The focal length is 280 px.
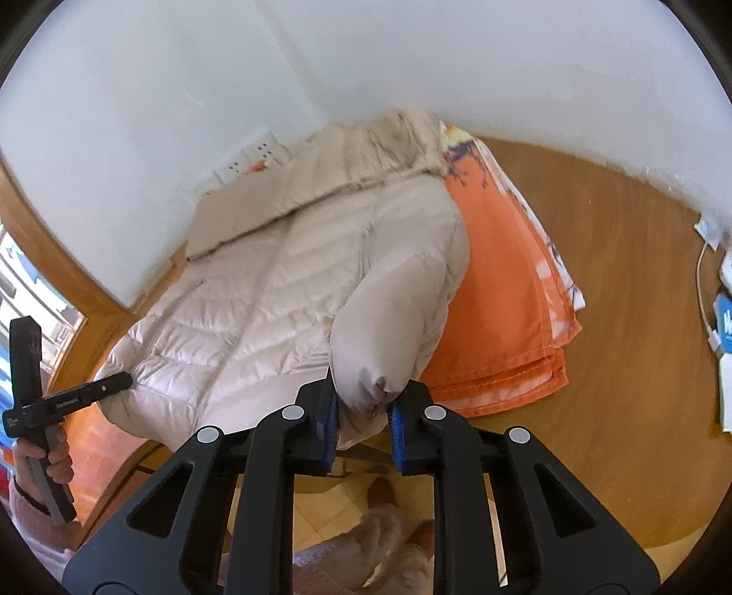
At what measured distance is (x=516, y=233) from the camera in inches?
9.87

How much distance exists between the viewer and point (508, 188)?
29.6 centimetres

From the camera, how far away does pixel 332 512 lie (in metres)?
0.763

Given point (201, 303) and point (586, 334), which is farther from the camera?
point (201, 303)

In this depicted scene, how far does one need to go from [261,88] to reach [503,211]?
71.9cm

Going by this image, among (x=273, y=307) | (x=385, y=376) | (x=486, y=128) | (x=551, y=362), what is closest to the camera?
(x=385, y=376)

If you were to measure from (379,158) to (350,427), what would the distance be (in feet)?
1.271

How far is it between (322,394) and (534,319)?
19.2cm

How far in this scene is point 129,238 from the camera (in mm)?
555

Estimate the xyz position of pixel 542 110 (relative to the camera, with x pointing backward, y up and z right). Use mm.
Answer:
(-293, 295, 283)

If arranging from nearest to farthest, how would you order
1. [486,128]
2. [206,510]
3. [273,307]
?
[206,510]
[273,307]
[486,128]

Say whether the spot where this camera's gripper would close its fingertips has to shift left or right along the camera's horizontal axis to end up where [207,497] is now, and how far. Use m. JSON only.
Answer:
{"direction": "left", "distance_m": 0.037}

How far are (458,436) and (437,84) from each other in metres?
0.551

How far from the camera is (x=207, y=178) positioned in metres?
0.626

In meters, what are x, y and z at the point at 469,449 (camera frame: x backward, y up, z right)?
(-0.061, -0.038, 0.028)

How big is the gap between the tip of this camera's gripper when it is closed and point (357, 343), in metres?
0.040

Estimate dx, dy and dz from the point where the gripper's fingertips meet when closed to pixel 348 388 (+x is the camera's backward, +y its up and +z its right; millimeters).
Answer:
(39, 7, -6)

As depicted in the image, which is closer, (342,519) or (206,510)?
(206,510)

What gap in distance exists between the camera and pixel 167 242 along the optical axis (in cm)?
63.5

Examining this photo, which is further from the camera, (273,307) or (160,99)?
(160,99)

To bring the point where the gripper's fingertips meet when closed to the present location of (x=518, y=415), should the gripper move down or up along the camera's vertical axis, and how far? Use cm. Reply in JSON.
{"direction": "down", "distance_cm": 5.0}

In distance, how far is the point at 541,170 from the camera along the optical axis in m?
0.312

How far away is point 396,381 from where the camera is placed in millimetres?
88

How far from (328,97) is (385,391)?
78.0 centimetres

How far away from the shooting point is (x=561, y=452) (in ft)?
0.462

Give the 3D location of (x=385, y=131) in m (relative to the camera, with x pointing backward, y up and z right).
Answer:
(-0.415, 0.286, 0.040)

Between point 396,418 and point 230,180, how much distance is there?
0.784 meters
